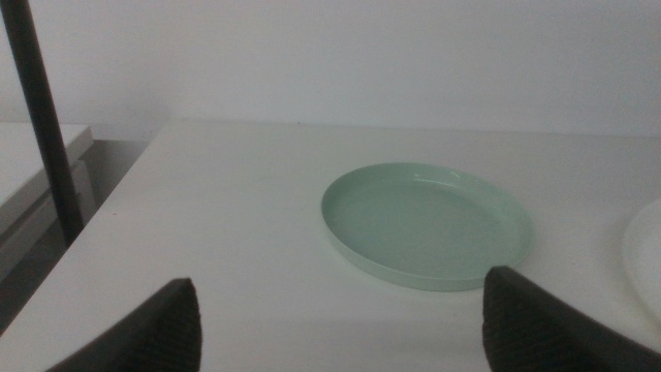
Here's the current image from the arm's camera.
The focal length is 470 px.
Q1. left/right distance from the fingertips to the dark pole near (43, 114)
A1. Left by 22.9 cm.

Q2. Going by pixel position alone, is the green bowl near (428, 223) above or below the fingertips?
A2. Above.

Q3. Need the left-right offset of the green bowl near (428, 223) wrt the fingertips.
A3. Right by 8.6 cm.

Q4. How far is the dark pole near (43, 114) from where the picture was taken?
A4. About 37.0 cm.

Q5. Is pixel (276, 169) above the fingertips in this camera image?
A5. Yes.

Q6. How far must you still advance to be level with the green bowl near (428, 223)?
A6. About 28.8 cm.

